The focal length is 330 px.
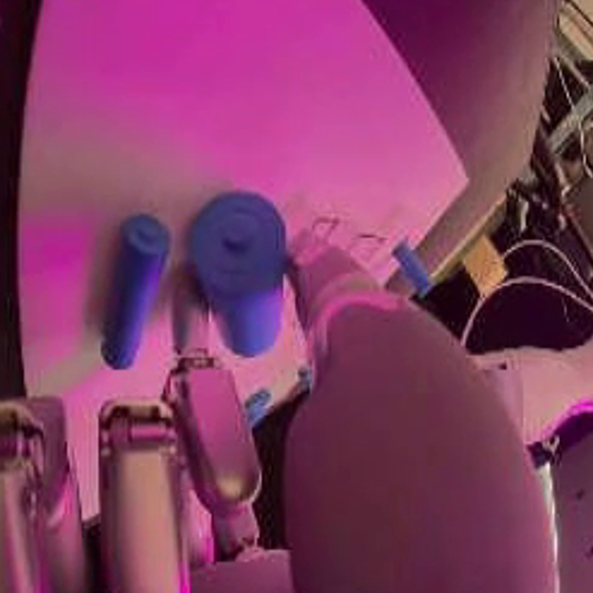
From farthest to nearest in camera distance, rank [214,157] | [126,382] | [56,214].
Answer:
[126,382] → [214,157] → [56,214]

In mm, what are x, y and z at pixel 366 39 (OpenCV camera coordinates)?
(27, -78, 110)

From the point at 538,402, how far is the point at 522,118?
29.5cm

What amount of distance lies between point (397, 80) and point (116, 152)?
123mm

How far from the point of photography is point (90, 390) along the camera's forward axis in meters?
0.129

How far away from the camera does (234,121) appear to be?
3.86 inches

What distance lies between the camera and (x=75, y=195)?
0.240 ft

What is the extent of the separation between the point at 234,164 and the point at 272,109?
0.79 inches

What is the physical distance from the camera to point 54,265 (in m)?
0.079

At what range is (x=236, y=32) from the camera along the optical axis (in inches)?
3.07

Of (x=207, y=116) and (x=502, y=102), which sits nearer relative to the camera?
(x=207, y=116)

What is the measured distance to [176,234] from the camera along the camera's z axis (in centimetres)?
11.2

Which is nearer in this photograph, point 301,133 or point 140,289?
point 140,289

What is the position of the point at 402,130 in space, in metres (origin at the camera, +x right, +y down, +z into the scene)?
(0.059, -0.075, 0.172)

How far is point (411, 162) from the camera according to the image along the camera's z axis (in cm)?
20.7

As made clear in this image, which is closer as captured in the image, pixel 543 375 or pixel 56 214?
pixel 56 214

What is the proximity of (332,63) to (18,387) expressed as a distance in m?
0.154

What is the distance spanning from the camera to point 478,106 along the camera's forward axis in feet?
0.731

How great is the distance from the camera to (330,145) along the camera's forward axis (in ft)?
0.459

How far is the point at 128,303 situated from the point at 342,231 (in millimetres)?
110

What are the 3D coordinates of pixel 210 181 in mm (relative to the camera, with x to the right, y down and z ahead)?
(-29, -32, 108)

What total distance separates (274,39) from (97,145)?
0.180 ft

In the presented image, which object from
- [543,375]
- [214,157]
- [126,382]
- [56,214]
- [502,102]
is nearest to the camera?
[56,214]
